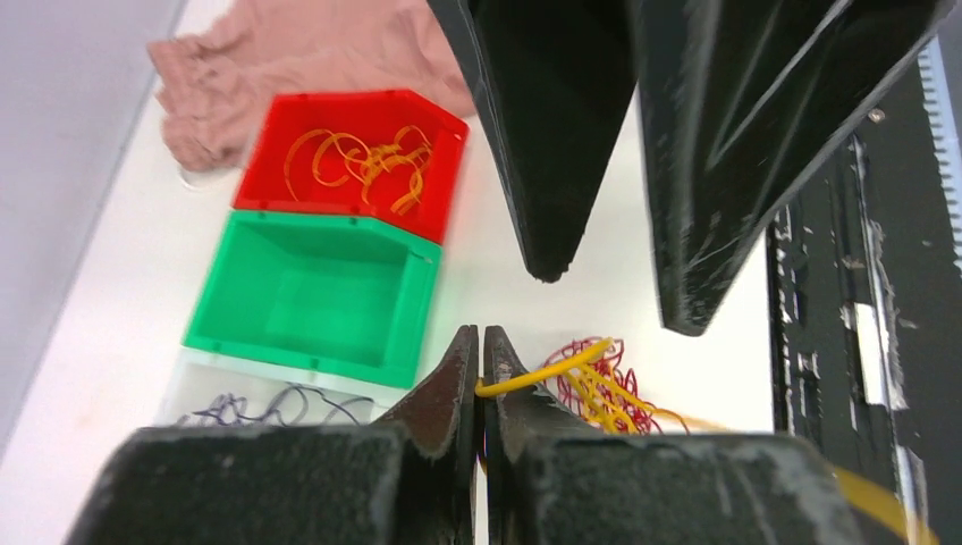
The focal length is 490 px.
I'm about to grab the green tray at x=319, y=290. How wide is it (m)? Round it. It's about 0.12 meters across.
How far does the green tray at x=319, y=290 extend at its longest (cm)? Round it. My estimate is 18 centimeters.
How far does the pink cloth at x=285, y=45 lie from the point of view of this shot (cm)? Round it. 56 centimeters.
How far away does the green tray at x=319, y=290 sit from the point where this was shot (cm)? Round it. Estimated at 46 centimeters.
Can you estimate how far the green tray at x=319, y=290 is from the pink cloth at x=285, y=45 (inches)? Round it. 12 inches
